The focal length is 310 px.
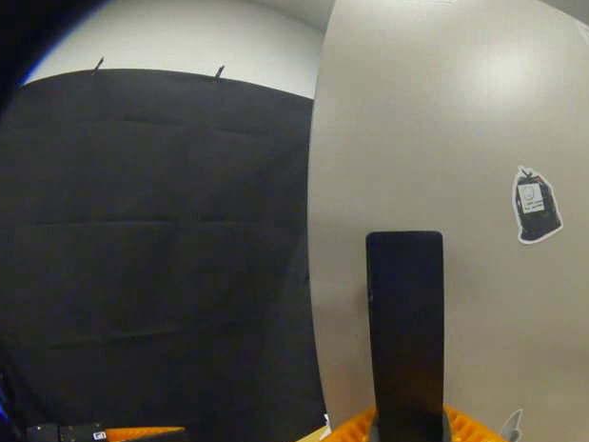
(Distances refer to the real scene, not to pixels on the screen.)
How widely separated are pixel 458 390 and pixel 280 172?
3.638 ft

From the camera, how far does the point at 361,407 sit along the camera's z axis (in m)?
0.113

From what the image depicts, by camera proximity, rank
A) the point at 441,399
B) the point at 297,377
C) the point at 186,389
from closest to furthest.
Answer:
1. the point at 441,399
2. the point at 186,389
3. the point at 297,377

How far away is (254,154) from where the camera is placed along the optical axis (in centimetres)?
111.1

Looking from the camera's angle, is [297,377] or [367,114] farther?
[297,377]

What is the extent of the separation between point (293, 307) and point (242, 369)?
0.335m

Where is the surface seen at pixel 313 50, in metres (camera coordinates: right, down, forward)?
(-0.011, -1.248, 1.694)

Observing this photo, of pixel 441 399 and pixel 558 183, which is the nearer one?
pixel 441 399

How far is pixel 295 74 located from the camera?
156.0cm

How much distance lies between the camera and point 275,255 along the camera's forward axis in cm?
111.6

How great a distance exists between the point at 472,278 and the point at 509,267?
22mm

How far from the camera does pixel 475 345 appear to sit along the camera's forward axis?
11.6 centimetres

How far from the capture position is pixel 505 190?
0.123 metres

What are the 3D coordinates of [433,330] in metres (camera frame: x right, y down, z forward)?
(0.051, 0.047, 0.098)

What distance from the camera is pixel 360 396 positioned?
0.372 ft

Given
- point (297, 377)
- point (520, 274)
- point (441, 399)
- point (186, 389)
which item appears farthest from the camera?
point (297, 377)

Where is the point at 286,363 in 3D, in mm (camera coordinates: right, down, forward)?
(-65, 598, 1046)

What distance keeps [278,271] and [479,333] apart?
40.07 inches

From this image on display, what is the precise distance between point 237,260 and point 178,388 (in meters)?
0.538

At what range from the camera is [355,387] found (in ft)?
0.375

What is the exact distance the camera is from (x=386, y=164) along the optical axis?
0.431 feet

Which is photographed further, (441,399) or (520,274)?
(520,274)

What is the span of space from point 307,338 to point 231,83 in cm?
116.1
